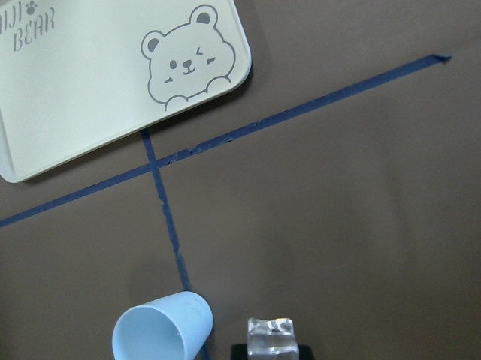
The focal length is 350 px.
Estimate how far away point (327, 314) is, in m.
0.341
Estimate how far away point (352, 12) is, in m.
0.339
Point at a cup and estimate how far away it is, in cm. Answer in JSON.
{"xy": [152, 329], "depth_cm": 35.9}
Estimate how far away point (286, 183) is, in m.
0.356
